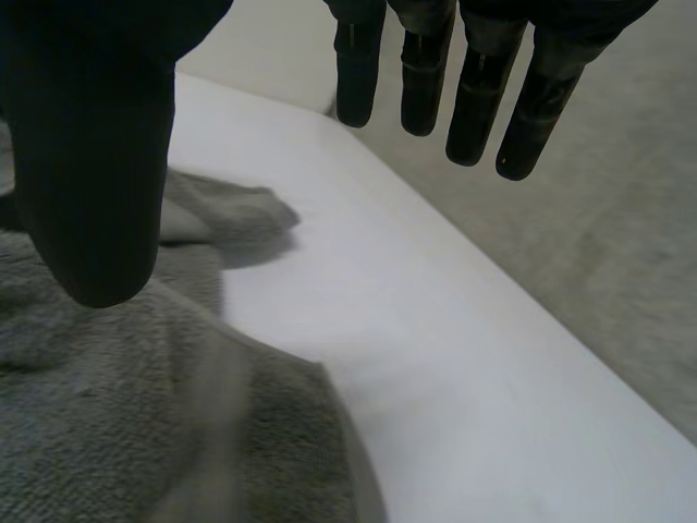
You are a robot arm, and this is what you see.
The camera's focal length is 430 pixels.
So how far away from us is the spot at pixel (615, 496) in this picture? Roughly is fine.

About 358 millimetres

Distance of the spot at pixel (445, 408) from the lens? Roughly is fine.

About 334 millimetres

What's the depth to the spot at pixel (445, 446)? Roughly is fine.

About 303 millimetres

What's the spatial distance between the spot at pixel (484, 421) and the spot at pixel (615, 496)? Roughly is fine.

About 136 millimetres

Range to the spot at pixel (354, 457)? Roughly is fine.

About 262 millimetres

